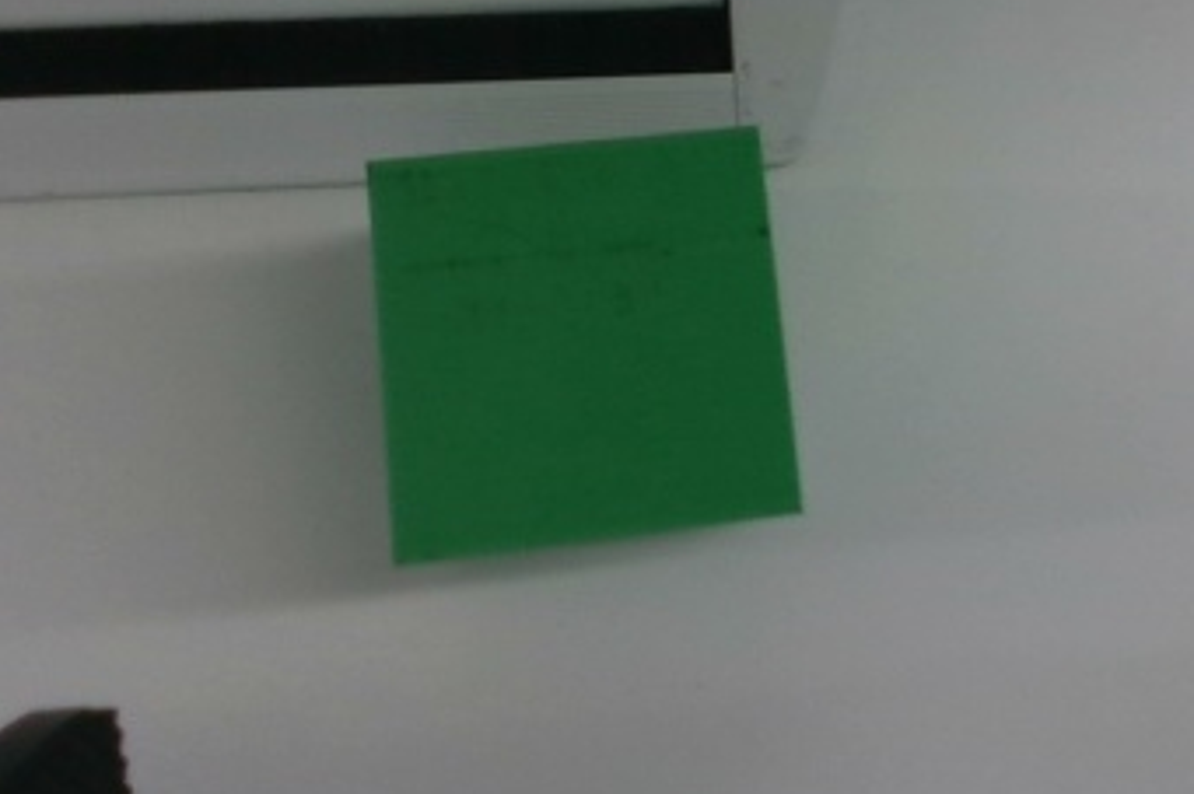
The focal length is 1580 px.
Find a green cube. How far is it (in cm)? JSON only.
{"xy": [579, 348], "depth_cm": 20.6}
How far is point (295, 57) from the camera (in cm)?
25.0
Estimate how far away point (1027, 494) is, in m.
0.250
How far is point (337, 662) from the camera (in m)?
0.239
